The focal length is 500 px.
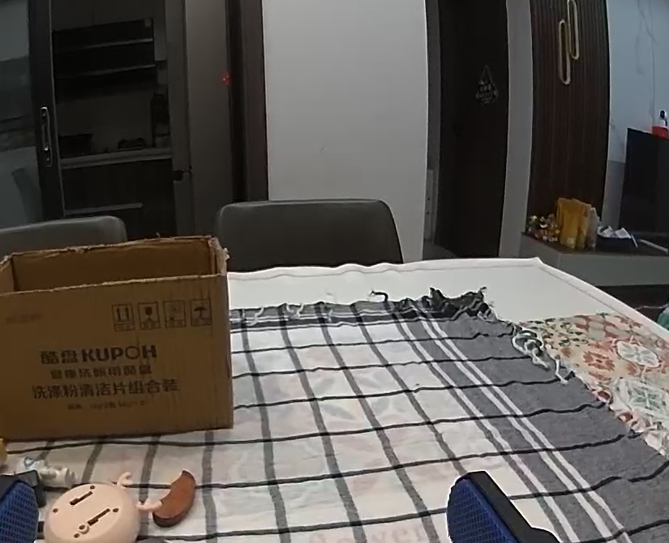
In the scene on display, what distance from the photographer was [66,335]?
36.3 cm

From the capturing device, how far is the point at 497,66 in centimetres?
306.6

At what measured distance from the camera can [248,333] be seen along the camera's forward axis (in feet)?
2.103

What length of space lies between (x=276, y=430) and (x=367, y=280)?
463 millimetres

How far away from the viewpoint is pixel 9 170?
1.490 meters

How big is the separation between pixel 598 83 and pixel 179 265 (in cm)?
317.2

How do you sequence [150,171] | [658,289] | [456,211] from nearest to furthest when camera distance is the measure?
[658,289] < [150,171] < [456,211]

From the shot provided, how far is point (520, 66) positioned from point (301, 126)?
74.08 inches

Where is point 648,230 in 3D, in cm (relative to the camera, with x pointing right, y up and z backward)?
(225.7, 35.8, -305.9)

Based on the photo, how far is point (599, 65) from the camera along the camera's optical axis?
2.704 m

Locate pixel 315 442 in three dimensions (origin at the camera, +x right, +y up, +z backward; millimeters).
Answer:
(-14, -152, -429)

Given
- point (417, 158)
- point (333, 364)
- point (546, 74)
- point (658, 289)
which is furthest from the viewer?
point (658, 289)

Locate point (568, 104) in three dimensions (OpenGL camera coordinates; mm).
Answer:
(1471, 1043, -2731)

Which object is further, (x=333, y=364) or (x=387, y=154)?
(x=387, y=154)

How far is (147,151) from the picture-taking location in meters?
3.301

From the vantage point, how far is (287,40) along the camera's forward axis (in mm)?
1555

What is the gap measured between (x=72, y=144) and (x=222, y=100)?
228.1 cm

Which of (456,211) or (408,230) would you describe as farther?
(456,211)

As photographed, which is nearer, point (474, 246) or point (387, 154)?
point (387, 154)

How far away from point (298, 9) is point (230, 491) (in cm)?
158.3

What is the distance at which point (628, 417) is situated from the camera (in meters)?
0.477

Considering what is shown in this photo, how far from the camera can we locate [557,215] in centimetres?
276.8

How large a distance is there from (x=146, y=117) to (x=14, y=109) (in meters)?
2.204
